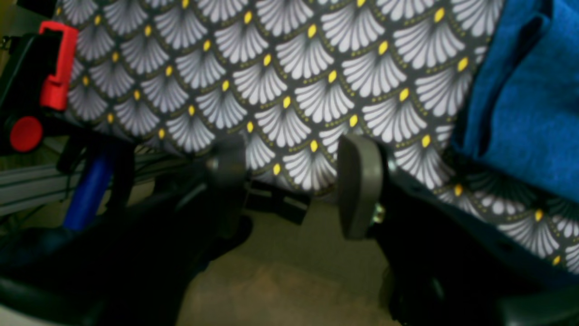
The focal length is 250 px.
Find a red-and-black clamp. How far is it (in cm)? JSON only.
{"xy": [35, 78], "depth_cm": 15.5}
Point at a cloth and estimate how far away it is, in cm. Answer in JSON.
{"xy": [517, 131], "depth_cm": 11.6}
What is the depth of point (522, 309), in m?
0.041
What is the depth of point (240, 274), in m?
1.047
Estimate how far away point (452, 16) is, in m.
0.123
